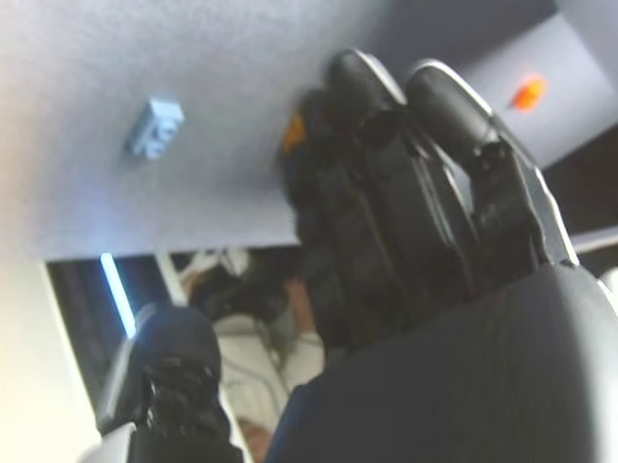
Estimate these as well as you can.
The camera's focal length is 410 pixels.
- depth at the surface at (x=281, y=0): 19.9 centimetres.
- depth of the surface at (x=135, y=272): 60.1 centimetres.
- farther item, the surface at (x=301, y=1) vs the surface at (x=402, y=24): The surface at (x=402, y=24).
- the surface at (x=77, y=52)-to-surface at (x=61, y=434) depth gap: 28.2 centimetres.
